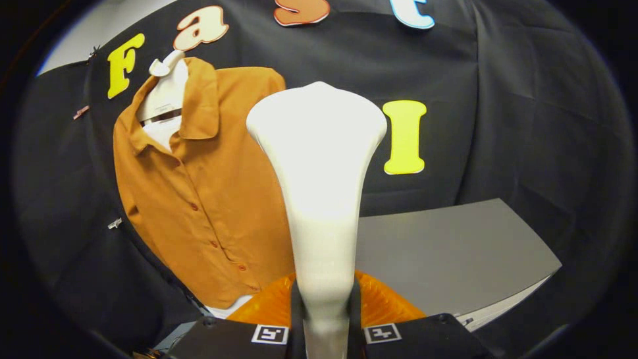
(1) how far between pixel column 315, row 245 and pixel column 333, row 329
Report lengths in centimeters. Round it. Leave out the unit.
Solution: 7
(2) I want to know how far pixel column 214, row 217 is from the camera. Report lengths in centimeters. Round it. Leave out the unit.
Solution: 35
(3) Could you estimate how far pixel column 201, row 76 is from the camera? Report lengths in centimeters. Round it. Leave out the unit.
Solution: 26
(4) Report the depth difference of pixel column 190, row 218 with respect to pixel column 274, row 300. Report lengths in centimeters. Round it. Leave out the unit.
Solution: 25
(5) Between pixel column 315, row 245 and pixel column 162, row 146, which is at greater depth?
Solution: pixel column 162, row 146
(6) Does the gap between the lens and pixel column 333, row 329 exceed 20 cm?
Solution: no
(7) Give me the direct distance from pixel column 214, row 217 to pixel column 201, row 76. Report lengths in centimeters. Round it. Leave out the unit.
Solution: 27
